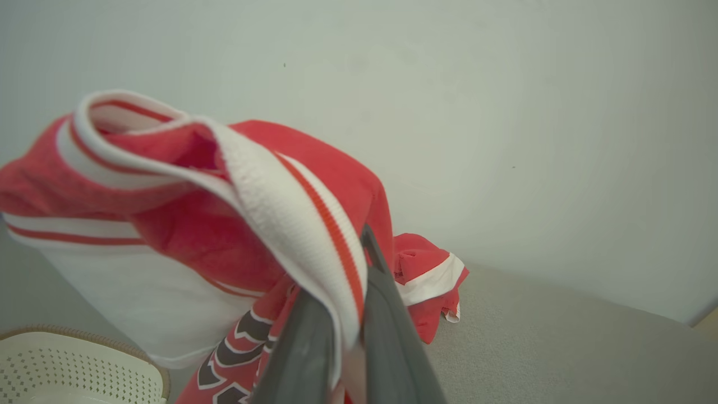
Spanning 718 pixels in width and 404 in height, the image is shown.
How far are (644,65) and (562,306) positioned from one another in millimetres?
500

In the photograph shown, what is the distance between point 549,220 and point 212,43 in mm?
877

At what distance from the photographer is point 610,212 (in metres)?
0.63

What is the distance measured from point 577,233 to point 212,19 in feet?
3.20

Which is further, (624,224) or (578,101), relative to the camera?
(624,224)

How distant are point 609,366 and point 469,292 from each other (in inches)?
9.40

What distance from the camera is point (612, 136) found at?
0.55 m

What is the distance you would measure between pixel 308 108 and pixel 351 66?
128mm

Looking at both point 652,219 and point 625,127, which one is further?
point 652,219

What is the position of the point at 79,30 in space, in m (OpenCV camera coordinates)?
(-0.635, -0.442, 0.558)

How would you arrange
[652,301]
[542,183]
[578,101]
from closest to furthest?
[578,101] → [542,183] → [652,301]

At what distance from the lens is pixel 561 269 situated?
71.6 centimetres

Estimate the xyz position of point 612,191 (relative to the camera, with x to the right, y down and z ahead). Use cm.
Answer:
(60.1, -7.6, 60.8)

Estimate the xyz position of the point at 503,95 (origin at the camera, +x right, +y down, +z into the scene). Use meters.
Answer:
(0.299, -0.264, 0.544)

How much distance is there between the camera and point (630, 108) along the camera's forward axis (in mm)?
522

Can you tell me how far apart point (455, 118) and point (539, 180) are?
0.25 metres

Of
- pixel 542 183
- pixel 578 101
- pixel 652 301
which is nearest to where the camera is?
pixel 578 101

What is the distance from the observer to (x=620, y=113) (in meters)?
0.53

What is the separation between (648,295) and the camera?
731 millimetres

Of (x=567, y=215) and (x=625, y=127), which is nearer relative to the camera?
(x=625, y=127)

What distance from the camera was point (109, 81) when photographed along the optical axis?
0.61 m

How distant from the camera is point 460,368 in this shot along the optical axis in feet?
1.10

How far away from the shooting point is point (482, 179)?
63.2 cm
